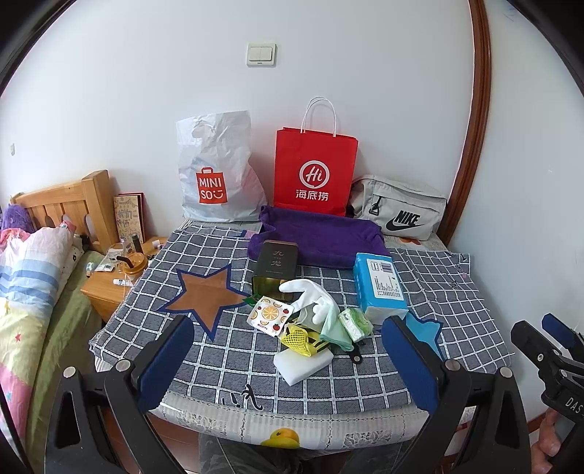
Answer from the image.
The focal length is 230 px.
Relative to the green cloth at (334, 330), how far back does the dark tin at (274, 264) sit (cm)? Just the number. Answer: 10.1
Relative to pixel (152, 345), how far back does the white glove at (310, 295) sit (cm)? Just the number. Answer: 29.8
Relative to the white sponge at (302, 362), how far back does pixel (418, 171) sit (cm)? Just the number. Answer: 39.4
Relative to the bench at (233, 350), how far back does pixel (312, 63) sit (cm)? Just the number. Answer: 16.9
Say the depth of pixel (422, 412). In cm, please. Just the number. Answer: 25.3
How far into the scene is pixel (220, 174), counting from the camera (cm)? Just the number. Answer: 52.4
What's the depth of pixel (453, 251) in this frame (cm)? Just the number. Answer: 76.1
At what distance from the camera does pixel (346, 210) appear (cm)? Just the number. Answer: 72.9
